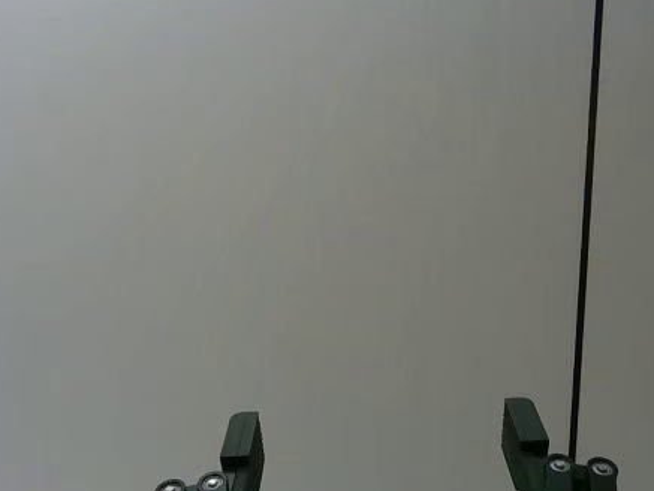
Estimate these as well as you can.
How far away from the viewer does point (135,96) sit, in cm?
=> 45
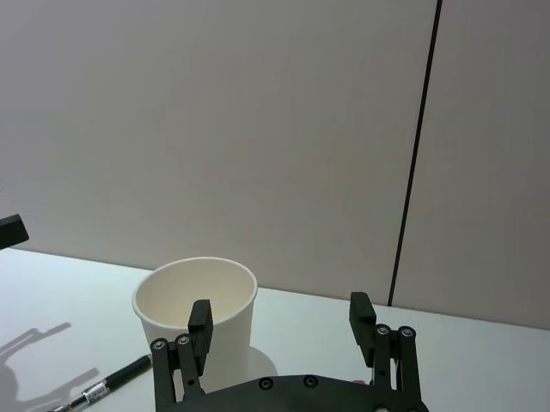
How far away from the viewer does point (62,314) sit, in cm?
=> 39
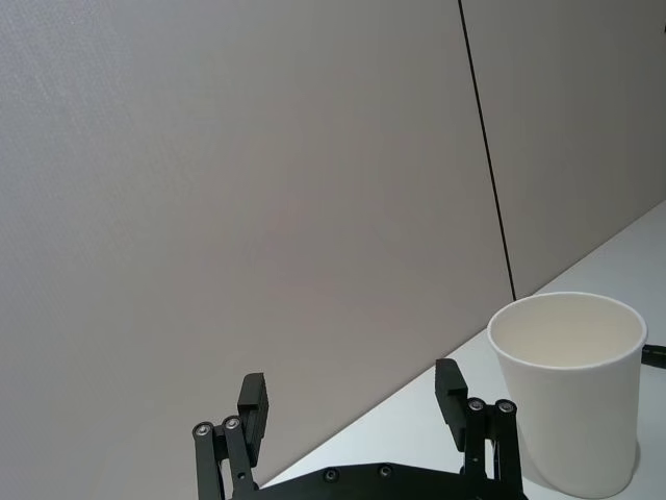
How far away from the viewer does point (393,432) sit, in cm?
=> 36
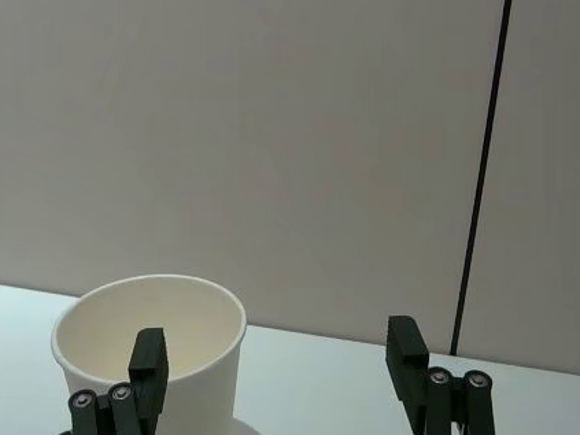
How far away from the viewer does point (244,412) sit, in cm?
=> 36
